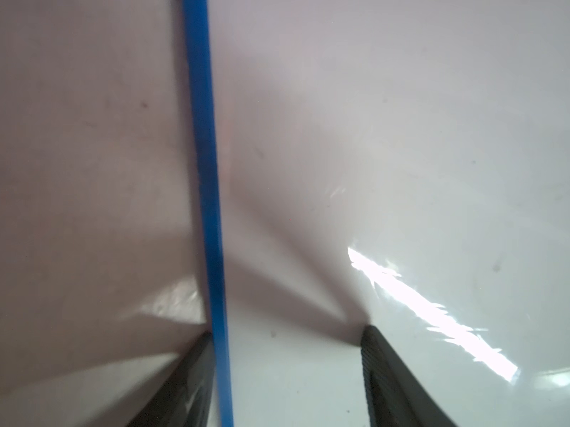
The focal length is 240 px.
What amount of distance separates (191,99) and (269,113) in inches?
0.81

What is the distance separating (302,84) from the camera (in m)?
0.061

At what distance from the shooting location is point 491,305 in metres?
0.093

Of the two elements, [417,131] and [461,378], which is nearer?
[417,131]

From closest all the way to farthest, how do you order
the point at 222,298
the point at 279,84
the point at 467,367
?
the point at 279,84
the point at 222,298
the point at 467,367

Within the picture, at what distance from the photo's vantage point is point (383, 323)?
0.092 m

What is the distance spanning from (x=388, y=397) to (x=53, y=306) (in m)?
0.087

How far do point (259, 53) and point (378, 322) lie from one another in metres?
0.093

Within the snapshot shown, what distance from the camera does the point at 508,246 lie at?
0.085 metres

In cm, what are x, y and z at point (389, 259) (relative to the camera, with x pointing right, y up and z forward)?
(3.6, -1.5, 8.3)

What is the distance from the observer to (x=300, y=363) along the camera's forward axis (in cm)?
9.5

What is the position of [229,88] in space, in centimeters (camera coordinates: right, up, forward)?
(-1.4, 3.0, 6.1)

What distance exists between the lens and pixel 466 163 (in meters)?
0.073

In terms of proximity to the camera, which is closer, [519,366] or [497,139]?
[497,139]

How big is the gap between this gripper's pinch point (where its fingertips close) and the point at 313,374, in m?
0.018

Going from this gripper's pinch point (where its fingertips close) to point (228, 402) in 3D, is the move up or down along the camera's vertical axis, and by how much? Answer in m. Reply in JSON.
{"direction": "down", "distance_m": 0.020}

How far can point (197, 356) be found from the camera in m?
0.078

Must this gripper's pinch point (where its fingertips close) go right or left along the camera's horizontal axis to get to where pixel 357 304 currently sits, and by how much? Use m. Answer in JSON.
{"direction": "right", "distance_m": 0.029}

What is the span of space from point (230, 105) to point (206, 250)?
4.2 cm

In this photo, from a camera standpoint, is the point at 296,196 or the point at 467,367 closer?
the point at 296,196

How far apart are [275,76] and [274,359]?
9.1 centimetres

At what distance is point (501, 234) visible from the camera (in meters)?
0.083

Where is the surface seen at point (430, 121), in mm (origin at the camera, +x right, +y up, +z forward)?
(41, 24, 68)

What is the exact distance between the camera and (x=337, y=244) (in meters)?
0.080

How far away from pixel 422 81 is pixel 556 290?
0.317ft

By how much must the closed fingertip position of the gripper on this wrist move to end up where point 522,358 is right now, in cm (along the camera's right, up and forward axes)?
(10.3, -0.8, 0.8)

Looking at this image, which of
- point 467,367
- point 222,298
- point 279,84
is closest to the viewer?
point 279,84
